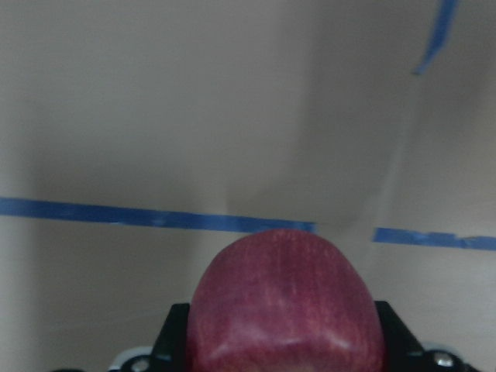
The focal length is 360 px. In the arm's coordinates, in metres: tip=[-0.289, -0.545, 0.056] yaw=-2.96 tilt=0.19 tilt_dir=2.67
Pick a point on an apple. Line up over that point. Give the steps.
Apple: pixel (281, 304)
Where the gripper would land: (277, 316)
Gap right in the picture ~ -0.003 m
Gap up in the picture ~ 0.018 m
Picture right, in the arm's axes = (cos(yaw), sin(yaw)) = (cos(-2.96), sin(-2.96)) = (-0.984, -0.181)
Picture up, in the arm's axes = (-sin(yaw), cos(yaw)) = (0.181, -0.984)
Move = gap right * picture right + gap up * picture up = -0.003 * (-0.984, -0.181) + 0.018 * (0.181, -0.984) = (0.006, -0.017) m
Target = tip + move = (-0.289, -0.545) + (0.006, -0.017) = (-0.283, -0.562) m
Length of the move = sqrt(0.006**2 + (-0.017)**2) = 0.018 m
Lined up already (within 0.02 m)? 0.018 < 0.02, so yes
